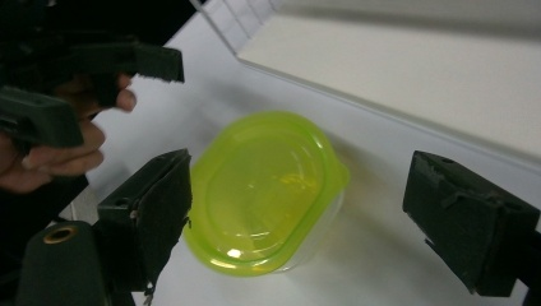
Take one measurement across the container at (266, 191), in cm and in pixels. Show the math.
Physical size ≈ 9.6 cm
Edges: (216, 270), (306, 120)
Size in the image = sqrt((306 - 216)^2 + (270 - 120)^2) = 175 px
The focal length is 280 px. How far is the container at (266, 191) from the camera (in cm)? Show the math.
Distance from the camera = focal length * physical size / size in the image = 280 * 9.6 / 175 = 15.4 cm
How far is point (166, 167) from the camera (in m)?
0.077
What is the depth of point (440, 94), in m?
0.190
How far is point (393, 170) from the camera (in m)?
0.193
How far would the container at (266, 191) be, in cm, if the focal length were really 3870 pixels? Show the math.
Distance from the camera = focal length * physical size / size in the image = 3870 * 9.6 / 175 = 212.3 cm
